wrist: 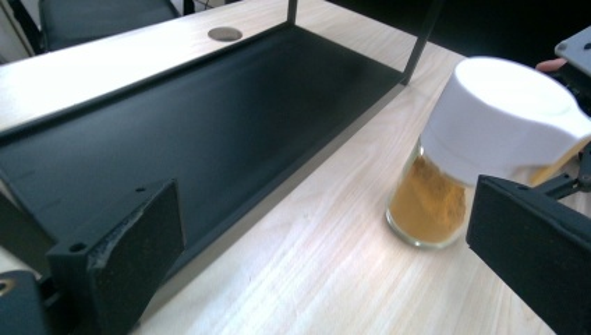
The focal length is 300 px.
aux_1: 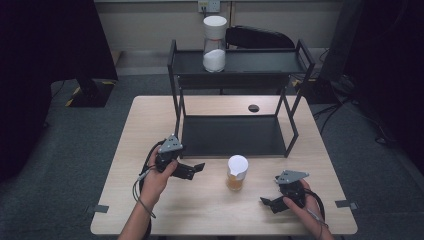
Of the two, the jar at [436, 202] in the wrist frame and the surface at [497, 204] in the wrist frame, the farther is the jar at [436, 202] in the wrist frame.
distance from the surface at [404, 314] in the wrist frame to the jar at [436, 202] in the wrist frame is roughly 7.3 cm
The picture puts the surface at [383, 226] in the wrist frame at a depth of 22.9 cm.
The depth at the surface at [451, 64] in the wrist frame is 43.3 cm.
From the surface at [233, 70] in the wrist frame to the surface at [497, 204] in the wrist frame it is 31.2 cm.
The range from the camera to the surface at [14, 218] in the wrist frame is 19.4 cm.
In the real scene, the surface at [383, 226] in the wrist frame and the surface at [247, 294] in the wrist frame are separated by 11.1 cm, point to point.
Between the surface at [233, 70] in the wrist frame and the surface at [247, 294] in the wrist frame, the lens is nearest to the surface at [247, 294] in the wrist frame.
